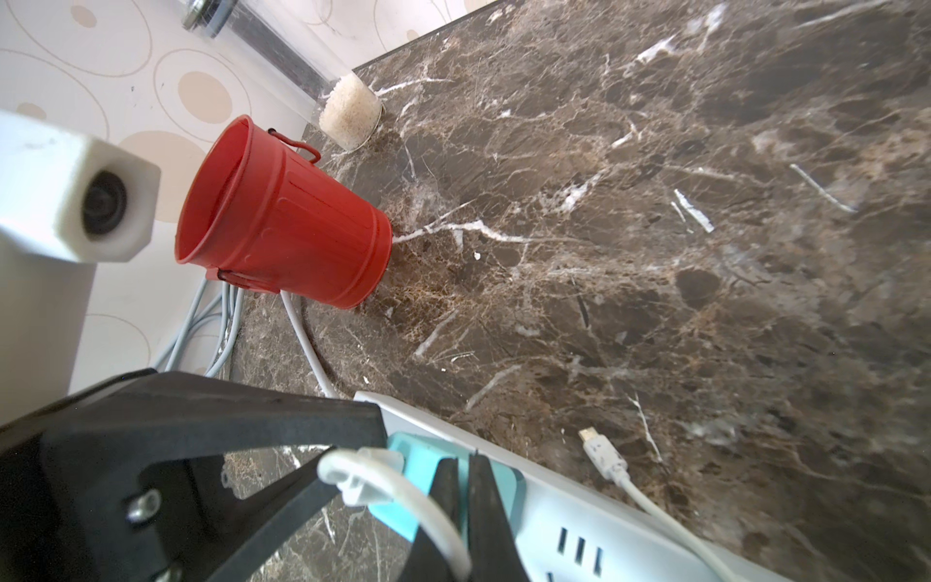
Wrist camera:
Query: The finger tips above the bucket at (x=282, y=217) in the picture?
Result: no
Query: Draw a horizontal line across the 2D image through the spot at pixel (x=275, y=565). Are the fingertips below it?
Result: no
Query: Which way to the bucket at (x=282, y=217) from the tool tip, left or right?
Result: left
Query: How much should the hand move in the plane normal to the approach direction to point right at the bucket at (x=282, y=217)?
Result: left: 0.116 meters and up: 0.034 meters
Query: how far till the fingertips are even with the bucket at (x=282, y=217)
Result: 0.138 meters
